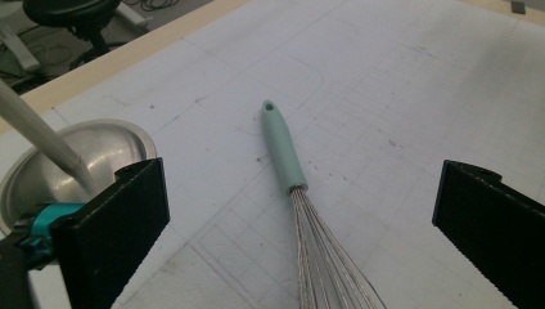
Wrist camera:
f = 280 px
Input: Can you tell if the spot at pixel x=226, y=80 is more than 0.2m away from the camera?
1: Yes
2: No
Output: 1
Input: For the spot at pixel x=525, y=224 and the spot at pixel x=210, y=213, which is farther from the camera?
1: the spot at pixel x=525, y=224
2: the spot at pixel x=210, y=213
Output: 2
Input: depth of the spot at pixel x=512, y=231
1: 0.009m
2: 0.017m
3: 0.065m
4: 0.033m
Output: 3
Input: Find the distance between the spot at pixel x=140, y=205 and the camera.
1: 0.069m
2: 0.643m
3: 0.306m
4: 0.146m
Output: 1
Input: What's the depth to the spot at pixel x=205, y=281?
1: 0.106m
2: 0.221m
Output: 2
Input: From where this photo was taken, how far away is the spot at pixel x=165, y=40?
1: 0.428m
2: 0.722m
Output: 1
